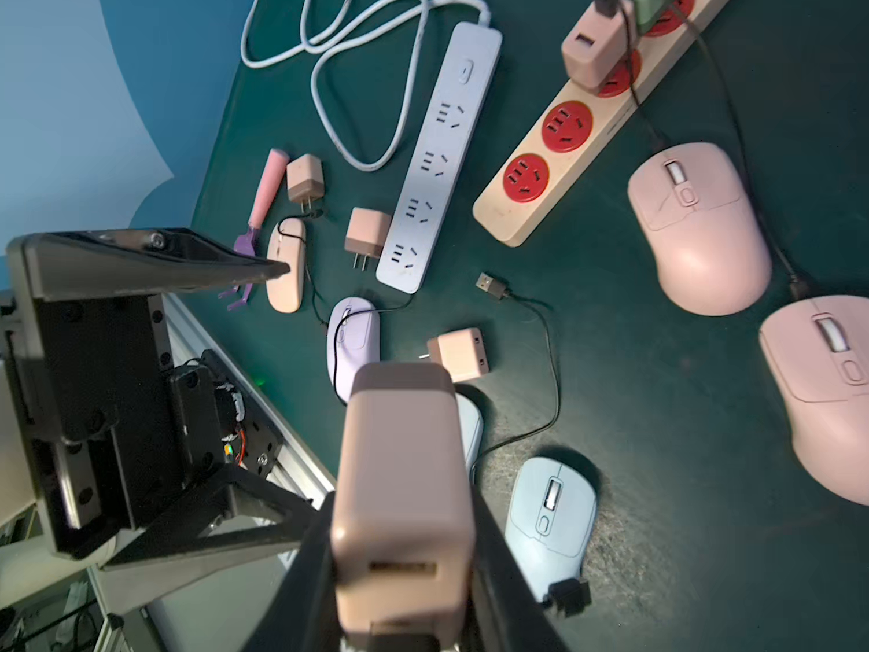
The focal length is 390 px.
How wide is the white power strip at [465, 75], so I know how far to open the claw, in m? 0.045 m
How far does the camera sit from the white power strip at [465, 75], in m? 0.345 m
